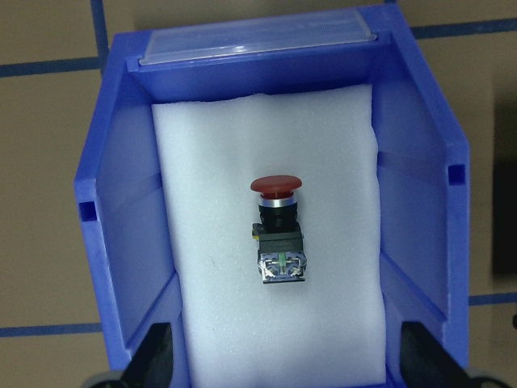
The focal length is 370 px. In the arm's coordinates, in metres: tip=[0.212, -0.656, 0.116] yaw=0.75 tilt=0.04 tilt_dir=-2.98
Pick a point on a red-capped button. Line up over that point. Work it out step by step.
Red-capped button: at (277, 186)
Going straight down, the gripper lands at: (283, 258)
Error right in the image ≈ -0.004 m
Error up in the image ≈ 0.054 m
Image right, in the arm's axes = (cos(yaw), sin(yaw)) = (cos(0.75), sin(0.75)) = (0.732, 0.682)
Image up, in the arm's axes = (-sin(yaw), cos(yaw)) = (-0.682, 0.732)
Move = error right · image right + error up · image up = -0.004 · (0.732, 0.682) + 0.054 · (-0.682, 0.732) = (-0.040, 0.037) m
Target = tip + move = (0.212, -0.656) + (-0.040, 0.037) = (0.172, -0.619) m
Length of the move = √((-0.040)² + 0.037²) = 0.054 m
Lined up already (within 0.02 m)? 0.054 ≥ 0.02, so no
